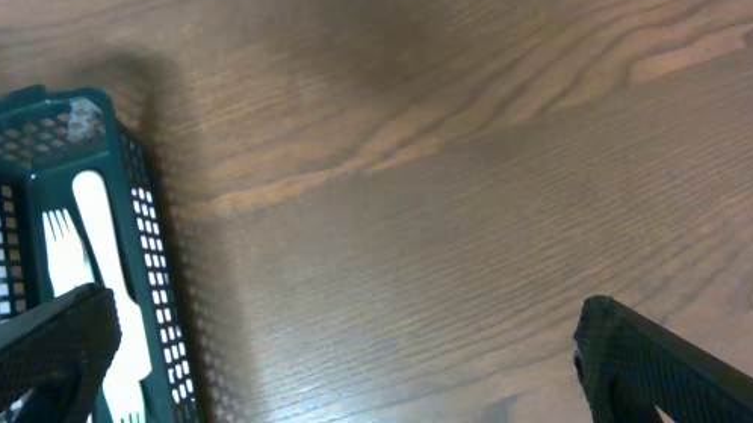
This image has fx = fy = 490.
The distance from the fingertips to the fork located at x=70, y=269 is 34.0 centimetres.
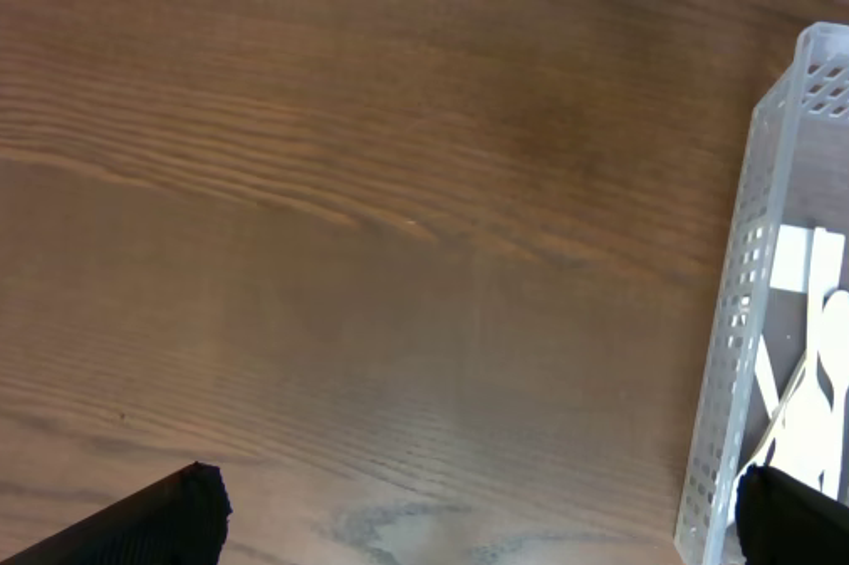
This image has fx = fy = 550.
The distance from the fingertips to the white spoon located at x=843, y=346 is 37.0 centimetres.
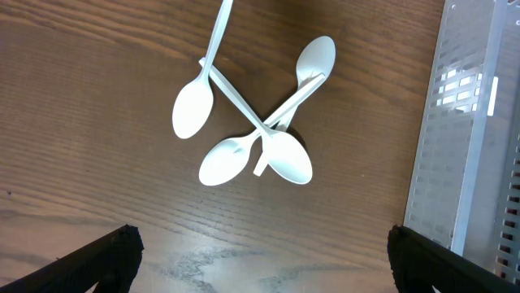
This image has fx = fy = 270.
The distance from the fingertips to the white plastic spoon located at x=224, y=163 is 18.2 centimetres.
